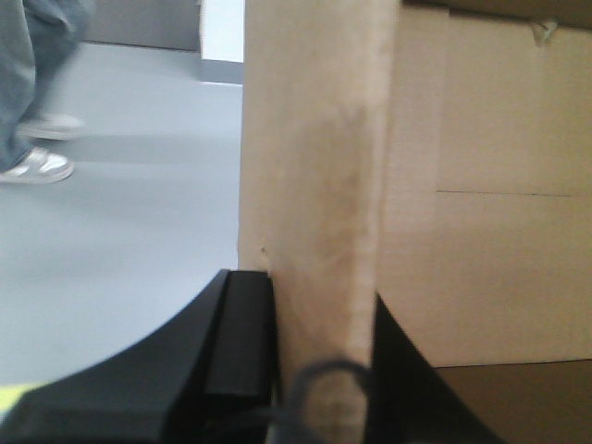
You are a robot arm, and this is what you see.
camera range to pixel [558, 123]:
0.36 meters.
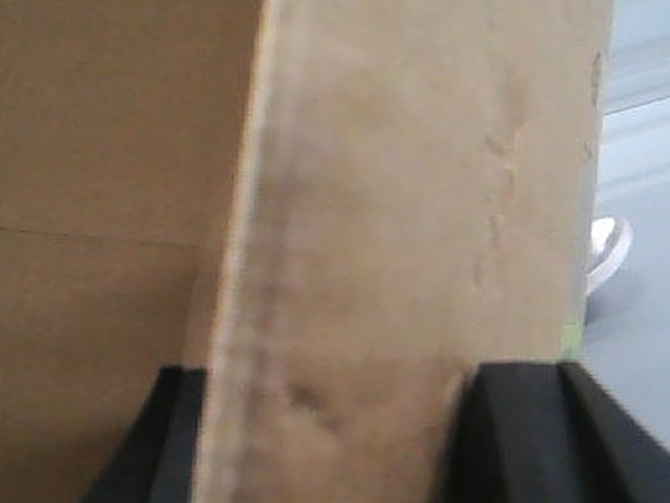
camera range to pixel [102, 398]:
0.37 meters.
